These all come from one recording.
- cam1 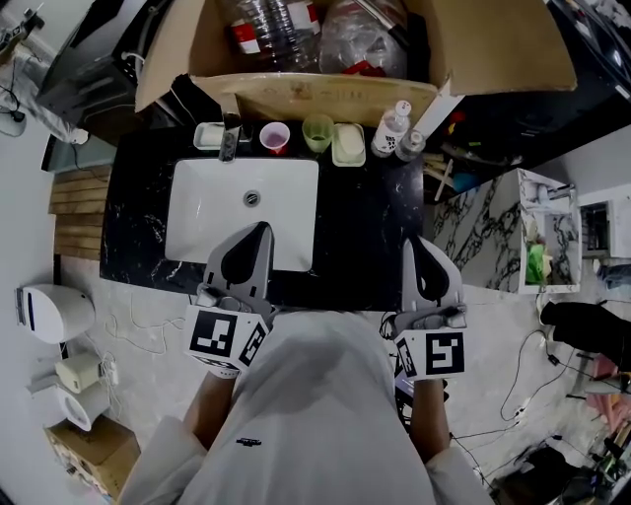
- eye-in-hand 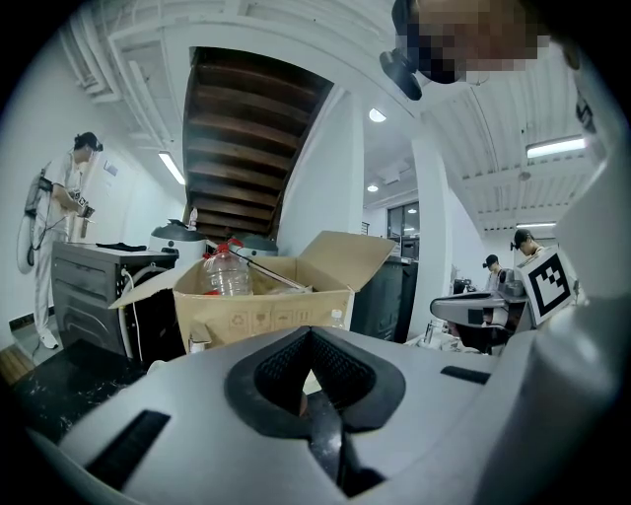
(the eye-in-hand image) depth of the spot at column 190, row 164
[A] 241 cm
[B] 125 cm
[B]
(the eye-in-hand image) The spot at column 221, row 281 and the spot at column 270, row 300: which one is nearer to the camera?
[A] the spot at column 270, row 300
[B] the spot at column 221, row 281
[A]
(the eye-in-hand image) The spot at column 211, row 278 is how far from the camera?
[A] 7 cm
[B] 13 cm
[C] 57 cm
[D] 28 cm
[C]
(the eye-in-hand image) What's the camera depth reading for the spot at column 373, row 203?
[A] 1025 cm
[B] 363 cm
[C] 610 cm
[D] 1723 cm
[C]
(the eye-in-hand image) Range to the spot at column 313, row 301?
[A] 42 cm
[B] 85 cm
[A]
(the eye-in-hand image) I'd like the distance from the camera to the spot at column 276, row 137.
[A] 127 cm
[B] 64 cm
[A]
